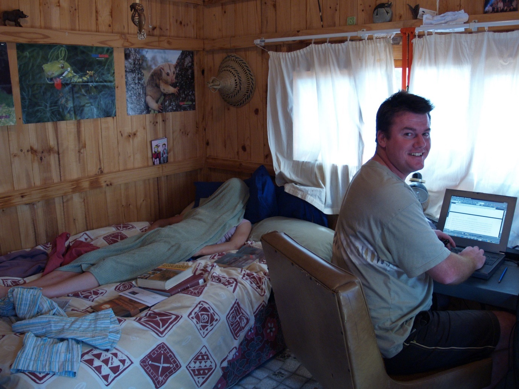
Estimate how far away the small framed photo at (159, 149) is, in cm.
354.9
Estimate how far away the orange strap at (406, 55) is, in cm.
258.6
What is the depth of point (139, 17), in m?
2.418
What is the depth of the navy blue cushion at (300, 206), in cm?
307.2
